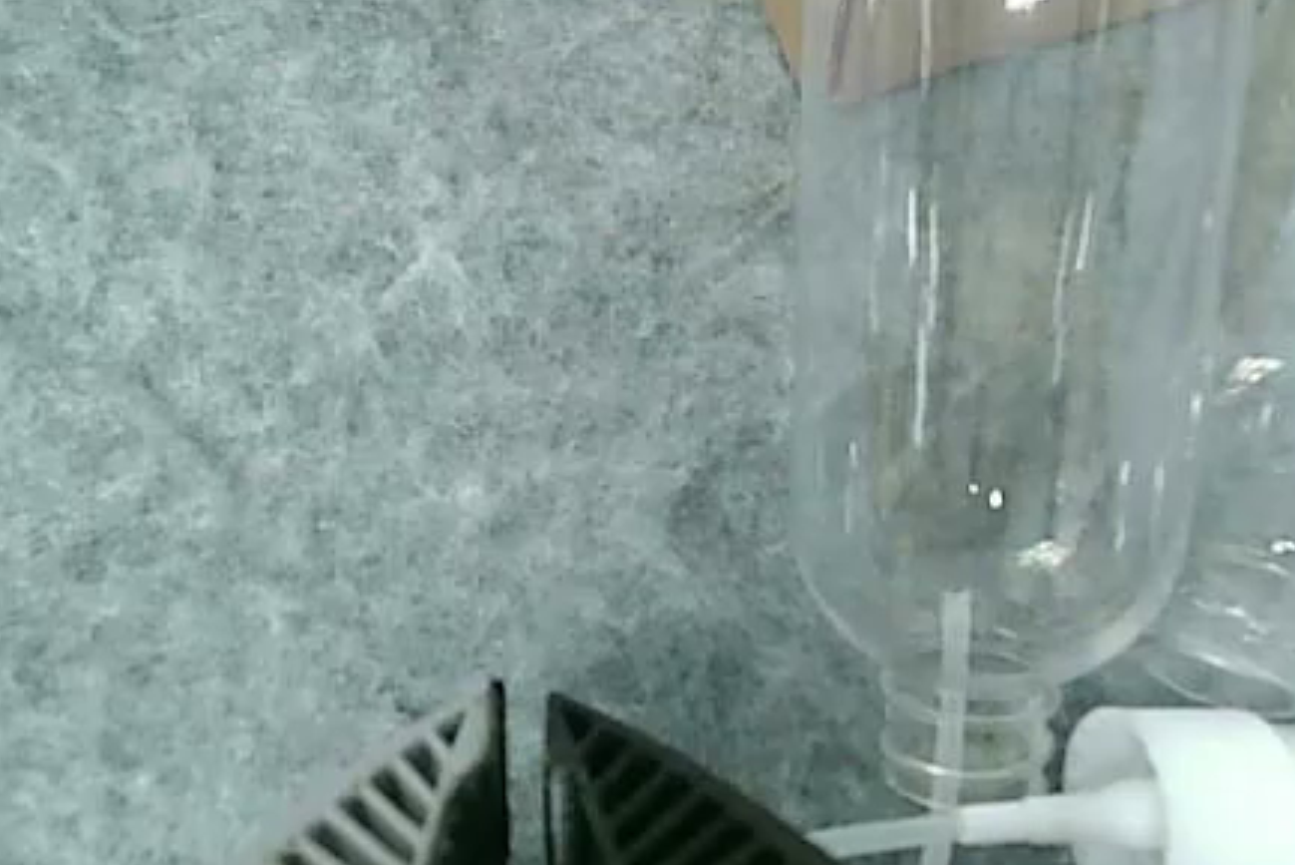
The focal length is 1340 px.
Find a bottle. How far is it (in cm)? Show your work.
Pixel: (952, 166)
Opposite edges: (797, 282), (1212, 302)
Span in pixels = √((1212 - 797)² + (302 - 282)²) = 415 px
Actual span ≈ 4.8 cm
Depth = focal length · actual span / span in pixels = 1340 · 4.8 / 415 = 15.5 cm
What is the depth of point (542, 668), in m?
0.151
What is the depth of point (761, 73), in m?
0.169
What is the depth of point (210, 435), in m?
0.160
